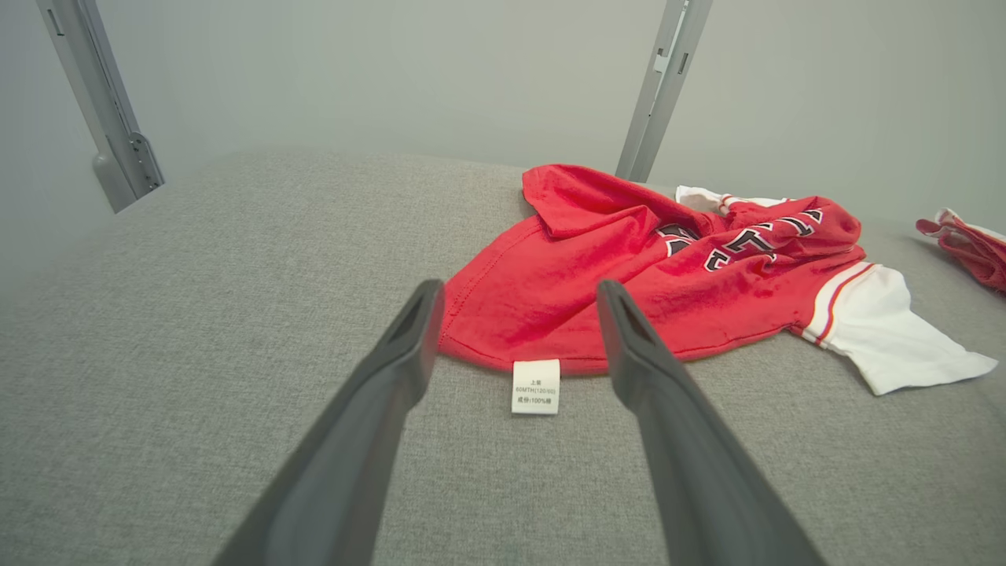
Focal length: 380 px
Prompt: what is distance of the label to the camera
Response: approximately 204 mm

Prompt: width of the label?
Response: approximately 26 mm

